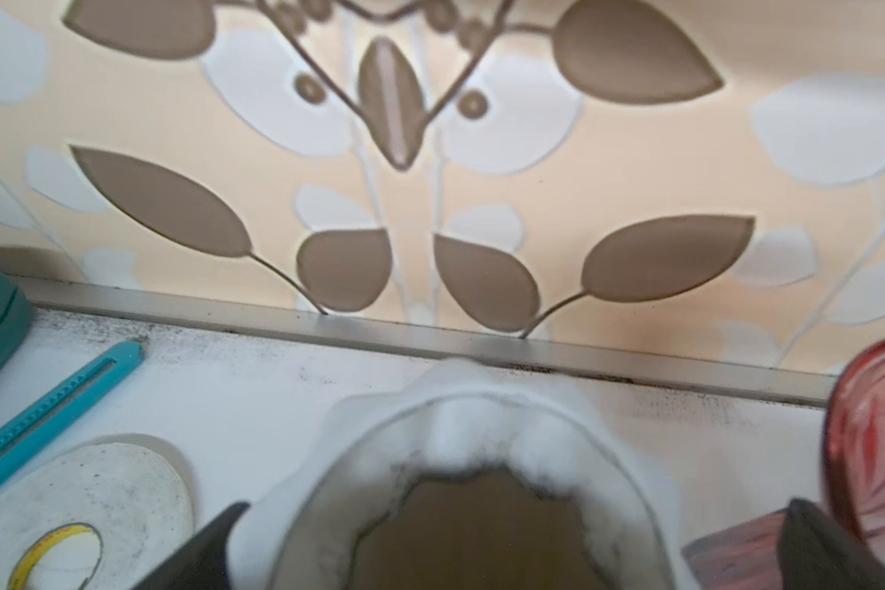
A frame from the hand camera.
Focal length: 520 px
* **fingertips to the tape roll at pixel <113, 490> along approach axis (m):** 0.150
* **side shift to align with the tape roll at pixel <113, 490> (m; count right as positive):** -0.240
